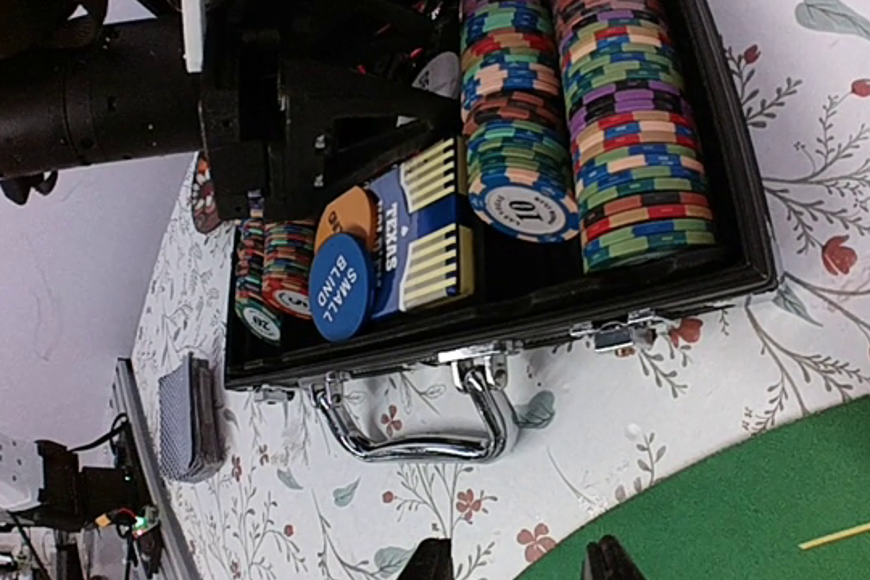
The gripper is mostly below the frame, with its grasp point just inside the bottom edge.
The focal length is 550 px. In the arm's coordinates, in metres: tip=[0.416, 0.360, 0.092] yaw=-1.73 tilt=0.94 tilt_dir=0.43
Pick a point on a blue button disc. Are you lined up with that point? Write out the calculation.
Blue button disc: at (340, 269)
Where the gripper would land if it went straight down: (676, 505)
Offset right in the image ≈ -0.128 m
Offset up in the image ≈ 0.095 m
Image right, in the arm's axes = (cos(yaw), sin(yaw)) = (cos(-1.73), sin(-1.73)) = (-0.159, -0.987)
Image up, in the arm's axes = (-sin(yaw), cos(yaw)) = (0.987, -0.159)
Move = offset right · image right + offset up · image up = -0.128 · (-0.159, -0.987) + 0.095 · (0.987, -0.159) = (0.114, 0.111) m
Target = tip + move = (0.416, 0.360) + (0.114, 0.111) = (0.530, 0.471) m
Distance to move = √(0.114² + 0.111²) = 0.159 m
Lined up (within 0.02 m)? 0.159 ≥ 0.02, so no
